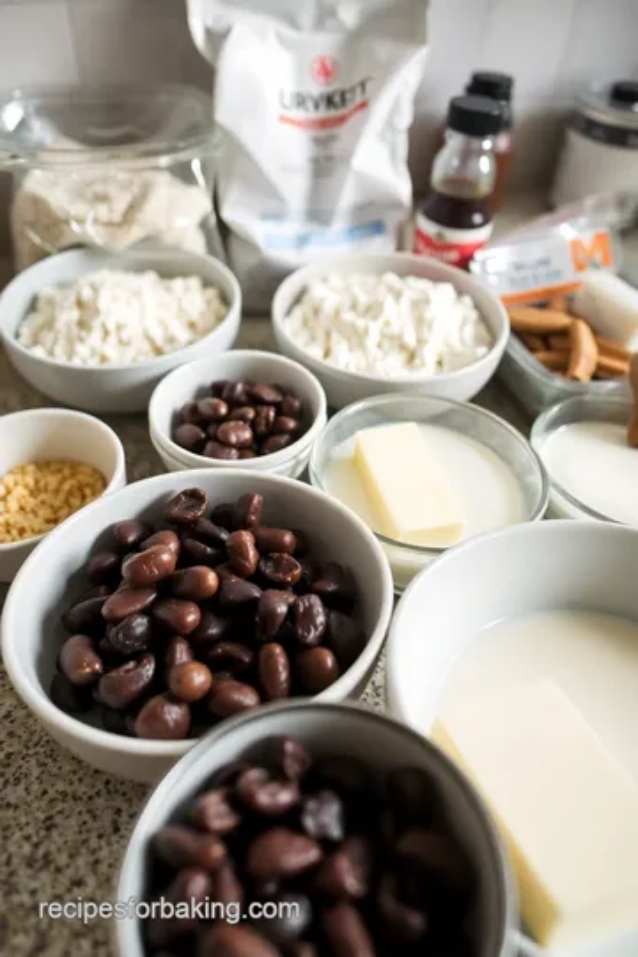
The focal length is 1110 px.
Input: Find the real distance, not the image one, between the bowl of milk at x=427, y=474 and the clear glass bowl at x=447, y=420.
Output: 6.8 cm.
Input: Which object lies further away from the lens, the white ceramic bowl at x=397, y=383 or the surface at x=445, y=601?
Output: The white ceramic bowl at x=397, y=383.
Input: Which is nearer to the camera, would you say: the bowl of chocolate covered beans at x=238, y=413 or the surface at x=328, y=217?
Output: The bowl of chocolate covered beans at x=238, y=413.
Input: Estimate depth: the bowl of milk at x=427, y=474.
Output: 58.3 cm.
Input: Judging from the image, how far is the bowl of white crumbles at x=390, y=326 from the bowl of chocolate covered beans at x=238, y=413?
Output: 11.3 cm.
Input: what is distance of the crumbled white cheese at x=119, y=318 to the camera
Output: 63.8 cm.
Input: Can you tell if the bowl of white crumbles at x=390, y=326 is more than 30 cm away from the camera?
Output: Yes.
